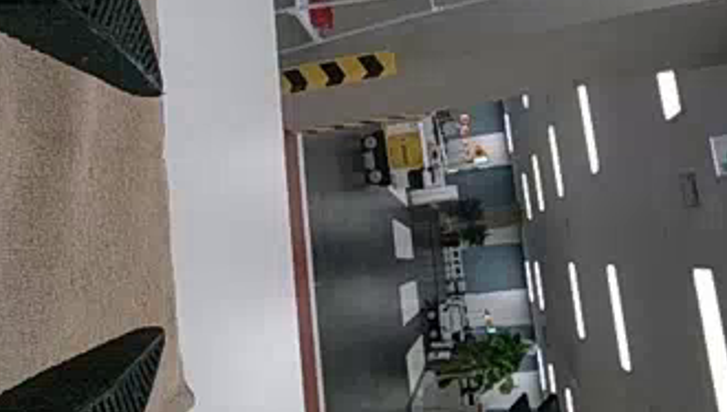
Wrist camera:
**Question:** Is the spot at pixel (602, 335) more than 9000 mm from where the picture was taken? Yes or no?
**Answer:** no

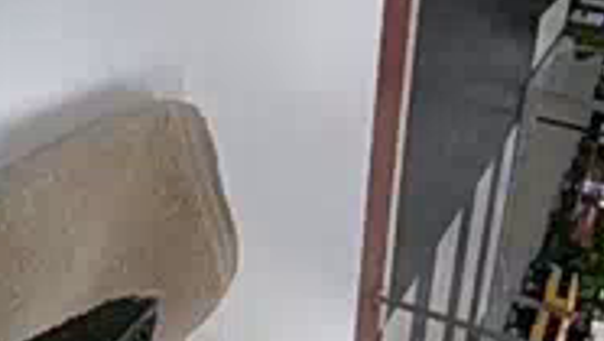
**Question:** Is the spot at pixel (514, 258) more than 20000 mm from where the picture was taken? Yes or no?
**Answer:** no

